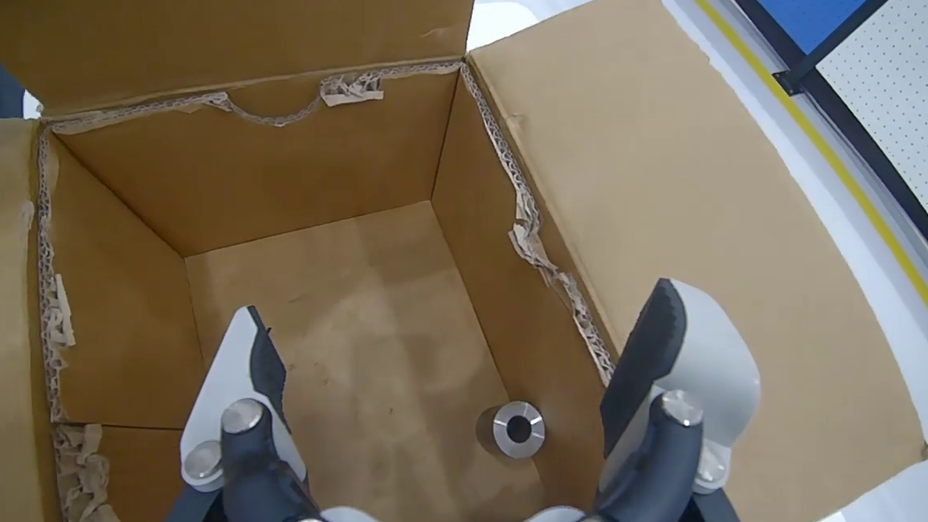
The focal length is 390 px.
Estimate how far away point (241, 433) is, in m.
0.079
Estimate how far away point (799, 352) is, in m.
0.193
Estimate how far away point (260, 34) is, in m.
0.190
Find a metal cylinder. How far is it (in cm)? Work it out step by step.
Position in the image: (511, 430)
Endpoints: (511, 402), (511, 458)
Size in pixels = 458 - 402 = 56 px
Actual size ≈ 3.9 cm
Distance = focal length · actual size / size in pixels = 390 · 3.9 / 56 = 27.2 cm
